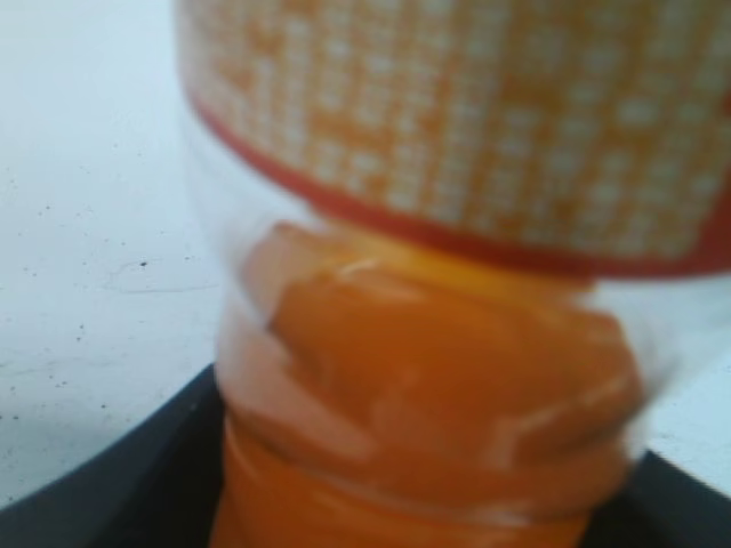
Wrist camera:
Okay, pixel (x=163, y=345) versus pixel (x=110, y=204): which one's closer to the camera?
pixel (x=163, y=345)
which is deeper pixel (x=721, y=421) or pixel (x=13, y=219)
pixel (x=13, y=219)
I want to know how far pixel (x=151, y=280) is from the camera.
15.1 cm
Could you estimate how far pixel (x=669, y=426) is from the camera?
13.2 cm
